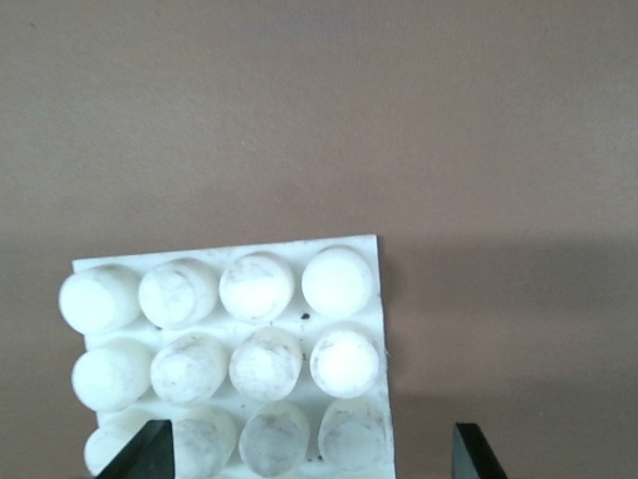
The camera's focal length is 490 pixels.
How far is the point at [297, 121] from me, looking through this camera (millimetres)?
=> About 201 mm.
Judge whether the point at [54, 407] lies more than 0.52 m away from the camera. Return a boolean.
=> False
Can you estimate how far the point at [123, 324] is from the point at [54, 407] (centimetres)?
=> About 6.1 cm.
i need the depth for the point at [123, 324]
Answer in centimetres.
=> About 20.2 cm.
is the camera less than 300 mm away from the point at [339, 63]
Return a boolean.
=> True
